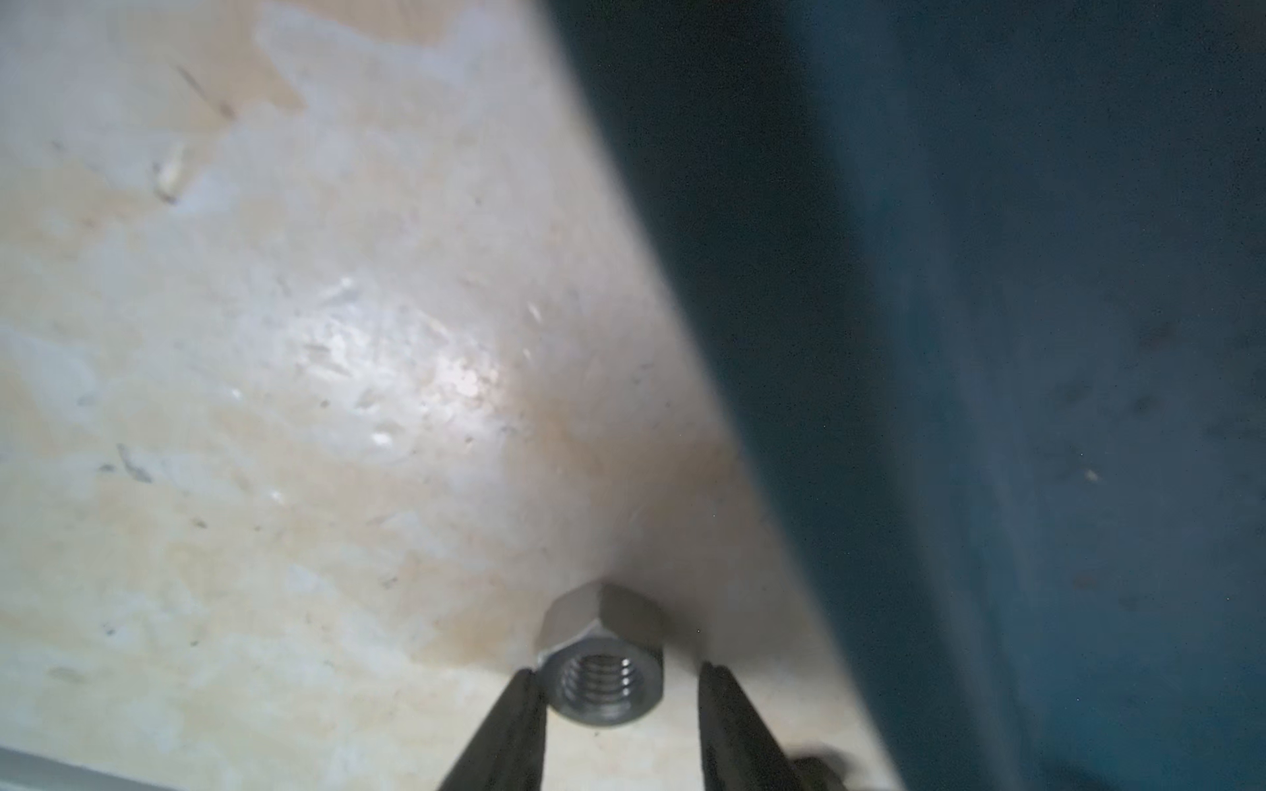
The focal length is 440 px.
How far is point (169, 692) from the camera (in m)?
0.104
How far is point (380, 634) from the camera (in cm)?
9.6
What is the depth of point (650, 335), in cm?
6.9
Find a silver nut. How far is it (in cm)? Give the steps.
Position in the image: (600, 644)
Edge pixels: (598, 725), (602, 582)
Size in pixels = √((602 - 598)² + (725 - 582)²) = 143 px
Actual size ≈ 2.7 cm
Depth = focal length · actual size / size in pixels = 440 · 2.7 / 143 = 8.3 cm
